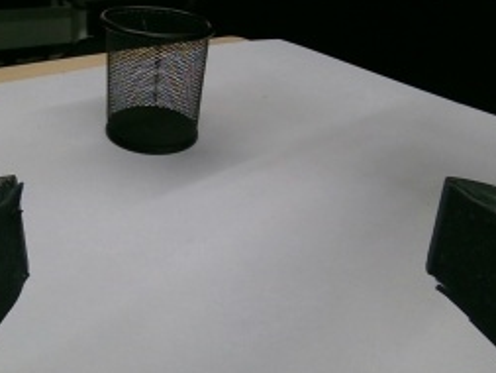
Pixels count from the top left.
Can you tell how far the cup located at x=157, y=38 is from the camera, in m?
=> Somewhere near 0.300 metres.
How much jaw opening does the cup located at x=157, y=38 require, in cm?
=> Approximately 7.5 centimetres.
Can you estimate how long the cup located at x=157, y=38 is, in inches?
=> Around 5.0 inches, longest side.
